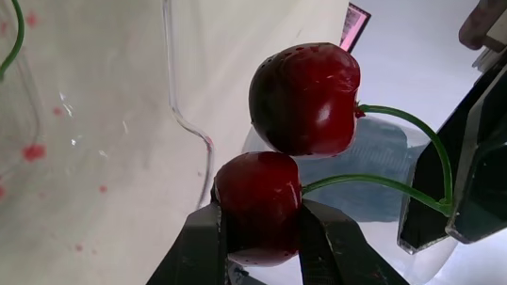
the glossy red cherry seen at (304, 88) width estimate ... 28 millimeters
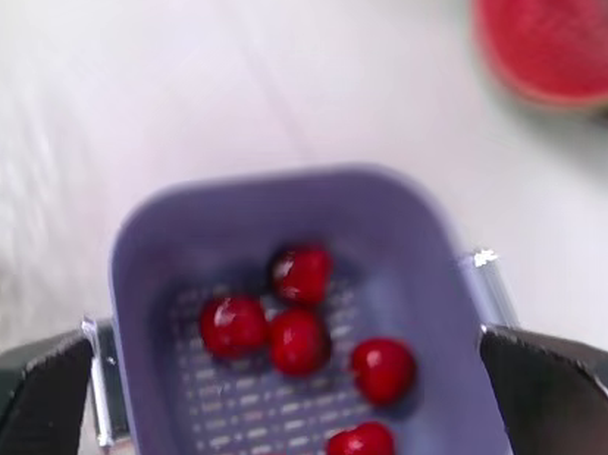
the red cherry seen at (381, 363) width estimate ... 28 millimeters
